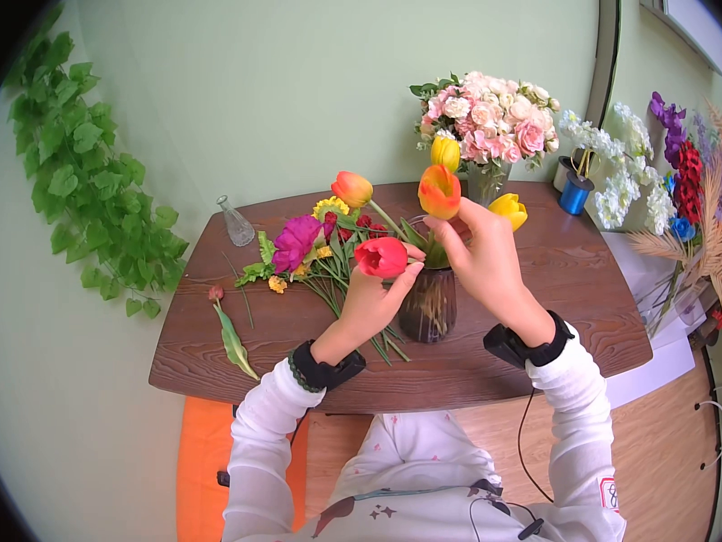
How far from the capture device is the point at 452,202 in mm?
202

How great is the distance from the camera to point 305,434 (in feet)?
3.347

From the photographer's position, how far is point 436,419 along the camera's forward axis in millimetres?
508

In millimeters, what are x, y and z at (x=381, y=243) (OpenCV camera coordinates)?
(17, -22, 223)

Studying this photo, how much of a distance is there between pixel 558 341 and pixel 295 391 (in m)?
0.293

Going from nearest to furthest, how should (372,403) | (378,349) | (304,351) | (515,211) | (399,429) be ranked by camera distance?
(515,211) → (304,351) → (372,403) → (378,349) → (399,429)

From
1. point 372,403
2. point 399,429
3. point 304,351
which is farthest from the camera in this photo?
point 399,429

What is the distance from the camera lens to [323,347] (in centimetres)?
30.1

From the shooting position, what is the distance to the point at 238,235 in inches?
27.16

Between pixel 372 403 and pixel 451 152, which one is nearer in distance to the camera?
pixel 451 152

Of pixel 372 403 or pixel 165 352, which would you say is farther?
pixel 165 352

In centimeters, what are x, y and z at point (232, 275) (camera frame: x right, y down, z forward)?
(-32.0, 0.7, 64.1)

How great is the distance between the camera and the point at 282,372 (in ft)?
1.007

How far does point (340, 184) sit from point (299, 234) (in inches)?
10.15

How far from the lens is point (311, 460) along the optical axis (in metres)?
0.949

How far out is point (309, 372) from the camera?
30.2cm

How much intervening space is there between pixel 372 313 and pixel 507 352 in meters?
0.159

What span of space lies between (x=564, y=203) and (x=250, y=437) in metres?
0.881

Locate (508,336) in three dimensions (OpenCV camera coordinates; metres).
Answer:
(0.164, 0.072, 0.273)

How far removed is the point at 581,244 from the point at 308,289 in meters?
0.669

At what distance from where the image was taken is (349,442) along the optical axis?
1028mm

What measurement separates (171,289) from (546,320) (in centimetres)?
91.9
